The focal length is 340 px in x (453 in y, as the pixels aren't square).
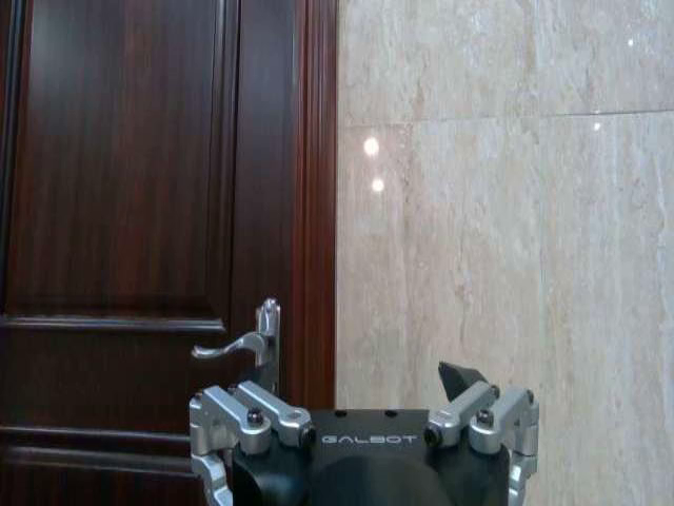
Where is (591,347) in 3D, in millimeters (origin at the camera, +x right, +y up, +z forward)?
(285, -76, 381)

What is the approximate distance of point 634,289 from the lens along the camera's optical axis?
380 millimetres

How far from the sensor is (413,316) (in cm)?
40.8

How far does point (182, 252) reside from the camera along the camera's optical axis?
554 mm

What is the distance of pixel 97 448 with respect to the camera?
0.545m

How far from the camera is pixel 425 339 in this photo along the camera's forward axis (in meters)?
0.404

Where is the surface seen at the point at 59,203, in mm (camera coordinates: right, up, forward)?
(-496, 72, 590)

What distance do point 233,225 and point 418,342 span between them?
0.324m

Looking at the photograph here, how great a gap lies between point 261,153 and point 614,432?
0.541 meters

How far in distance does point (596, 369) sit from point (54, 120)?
882 millimetres

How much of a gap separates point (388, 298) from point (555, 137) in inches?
9.75

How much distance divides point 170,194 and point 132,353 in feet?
0.675

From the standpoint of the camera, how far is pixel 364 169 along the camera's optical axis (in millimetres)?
429

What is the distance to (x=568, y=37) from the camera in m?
0.410

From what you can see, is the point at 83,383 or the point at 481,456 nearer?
the point at 481,456

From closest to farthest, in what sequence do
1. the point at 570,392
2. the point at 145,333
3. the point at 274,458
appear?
the point at 274,458, the point at 570,392, the point at 145,333

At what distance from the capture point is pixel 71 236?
58.3 cm

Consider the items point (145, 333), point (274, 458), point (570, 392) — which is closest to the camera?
point (274, 458)

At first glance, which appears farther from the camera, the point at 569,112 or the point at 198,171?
the point at 198,171

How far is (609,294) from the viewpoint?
15.06 inches

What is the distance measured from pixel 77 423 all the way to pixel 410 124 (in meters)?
0.633

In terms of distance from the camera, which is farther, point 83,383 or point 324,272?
point 83,383

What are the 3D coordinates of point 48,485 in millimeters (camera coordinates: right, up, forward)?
(-481, -281, 553)
